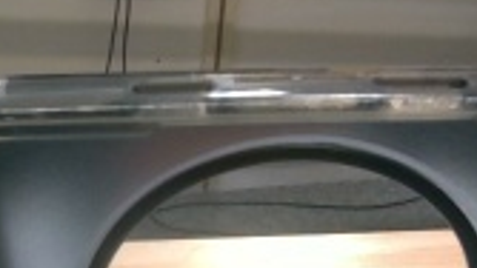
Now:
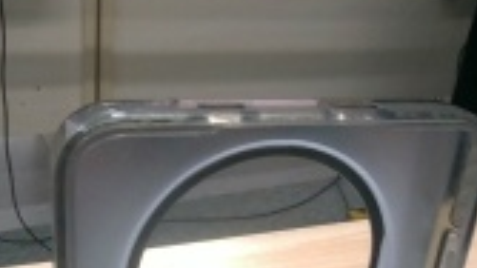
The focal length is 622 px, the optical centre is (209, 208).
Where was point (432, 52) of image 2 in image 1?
out of view
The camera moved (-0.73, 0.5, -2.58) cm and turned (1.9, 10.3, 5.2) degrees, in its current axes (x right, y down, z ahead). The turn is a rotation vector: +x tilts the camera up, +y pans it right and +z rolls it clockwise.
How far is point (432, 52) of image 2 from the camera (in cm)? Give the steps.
In image 1: out of view, so can't triangulate
Depth ≈ 176.5 cm
